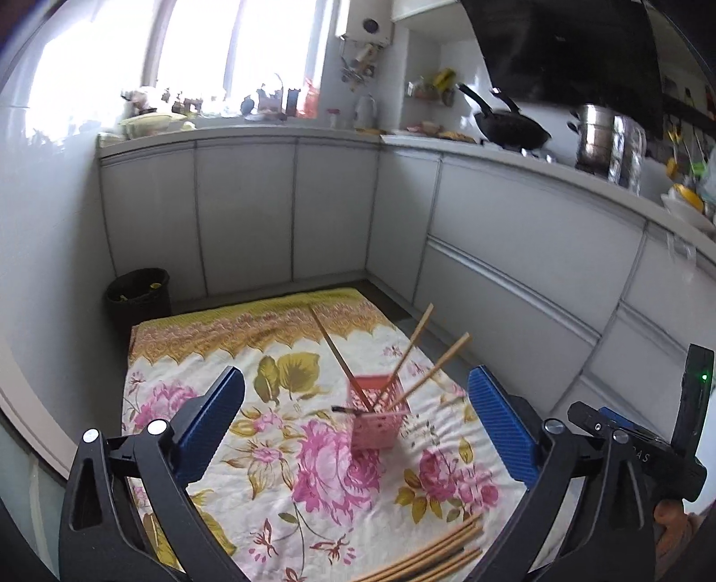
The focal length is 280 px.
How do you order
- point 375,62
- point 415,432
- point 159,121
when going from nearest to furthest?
point 415,432 < point 159,121 < point 375,62

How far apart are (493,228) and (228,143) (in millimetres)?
965

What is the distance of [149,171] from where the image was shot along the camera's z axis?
70.6cm

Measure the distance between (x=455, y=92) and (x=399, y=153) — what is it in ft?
2.474

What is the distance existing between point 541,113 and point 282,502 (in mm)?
1597

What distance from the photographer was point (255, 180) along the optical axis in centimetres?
95.5

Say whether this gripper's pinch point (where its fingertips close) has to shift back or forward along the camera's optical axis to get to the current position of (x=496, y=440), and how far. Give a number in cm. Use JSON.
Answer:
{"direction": "back", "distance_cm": 4.8}

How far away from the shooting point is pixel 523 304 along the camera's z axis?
2.378 feet

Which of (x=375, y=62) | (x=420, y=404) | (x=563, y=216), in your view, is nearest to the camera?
(x=420, y=404)

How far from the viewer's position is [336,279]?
1.403 m

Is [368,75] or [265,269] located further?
[368,75]

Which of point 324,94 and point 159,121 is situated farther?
point 324,94

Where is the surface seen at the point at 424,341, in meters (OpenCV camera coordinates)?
(0.276, 0.202, 1.119)

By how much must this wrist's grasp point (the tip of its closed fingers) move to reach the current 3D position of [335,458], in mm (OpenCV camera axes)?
(-33, 206, 220)

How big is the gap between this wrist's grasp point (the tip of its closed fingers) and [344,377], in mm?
390

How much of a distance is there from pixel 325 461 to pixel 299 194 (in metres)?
1.006

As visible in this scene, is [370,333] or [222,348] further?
[370,333]

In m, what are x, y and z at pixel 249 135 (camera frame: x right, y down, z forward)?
(-0.403, -0.580, 0.845)

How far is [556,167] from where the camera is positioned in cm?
52.3

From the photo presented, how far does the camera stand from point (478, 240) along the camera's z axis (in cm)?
83.5

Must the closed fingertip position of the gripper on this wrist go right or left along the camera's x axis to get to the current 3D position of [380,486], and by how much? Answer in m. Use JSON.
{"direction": "right", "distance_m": 0.031}

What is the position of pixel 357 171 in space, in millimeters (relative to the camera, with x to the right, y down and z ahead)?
(-2, -545, 1162)

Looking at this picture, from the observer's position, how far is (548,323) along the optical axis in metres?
0.656

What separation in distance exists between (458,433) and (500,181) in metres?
0.700

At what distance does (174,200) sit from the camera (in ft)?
2.675

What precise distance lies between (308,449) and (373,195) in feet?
3.785

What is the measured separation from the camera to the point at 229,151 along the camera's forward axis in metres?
0.843
